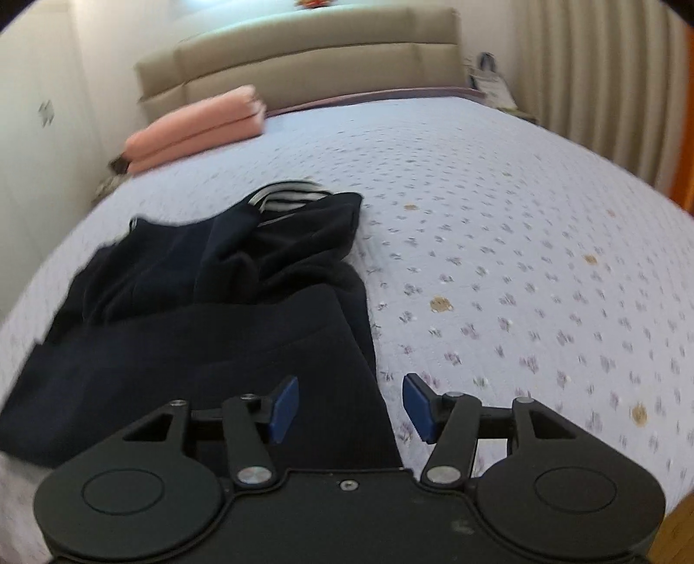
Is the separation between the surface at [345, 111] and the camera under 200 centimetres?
Yep.
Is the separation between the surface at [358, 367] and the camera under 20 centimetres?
Nope.
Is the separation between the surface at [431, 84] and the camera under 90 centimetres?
Nope.
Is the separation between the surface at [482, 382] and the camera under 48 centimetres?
Yep.
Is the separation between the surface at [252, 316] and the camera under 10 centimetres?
Nope.
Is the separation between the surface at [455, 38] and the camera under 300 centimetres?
Yep.
